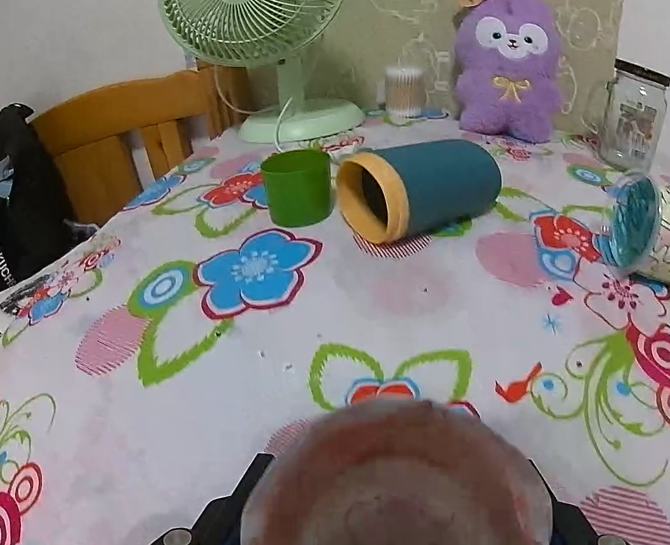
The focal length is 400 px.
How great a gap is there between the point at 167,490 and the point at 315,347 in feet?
0.33

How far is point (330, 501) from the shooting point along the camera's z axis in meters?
0.07

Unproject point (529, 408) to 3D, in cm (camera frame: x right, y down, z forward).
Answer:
(8.6, 5.8, 15.3)

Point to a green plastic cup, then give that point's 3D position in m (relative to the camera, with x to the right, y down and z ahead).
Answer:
(298, 188), at (-0.027, -0.061, 0.282)

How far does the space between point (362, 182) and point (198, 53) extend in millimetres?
303

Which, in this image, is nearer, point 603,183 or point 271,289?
point 271,289

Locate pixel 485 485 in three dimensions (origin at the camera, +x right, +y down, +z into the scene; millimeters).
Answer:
(30, 43, 68)

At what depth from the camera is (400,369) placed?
0.18m

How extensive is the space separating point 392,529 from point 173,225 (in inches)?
12.80

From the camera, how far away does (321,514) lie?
2.80 inches

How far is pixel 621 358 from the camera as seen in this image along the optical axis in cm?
16.8

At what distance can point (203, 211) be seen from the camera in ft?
1.14

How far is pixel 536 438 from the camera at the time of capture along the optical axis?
141mm

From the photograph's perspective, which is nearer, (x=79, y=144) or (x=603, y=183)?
(x=603, y=183)

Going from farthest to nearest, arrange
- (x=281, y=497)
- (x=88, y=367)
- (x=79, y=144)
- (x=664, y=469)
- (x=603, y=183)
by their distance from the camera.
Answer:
(x=79, y=144), (x=603, y=183), (x=88, y=367), (x=664, y=469), (x=281, y=497)

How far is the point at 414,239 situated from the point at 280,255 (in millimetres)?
92

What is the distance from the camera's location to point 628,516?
4.03 inches

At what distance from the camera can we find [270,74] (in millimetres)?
606
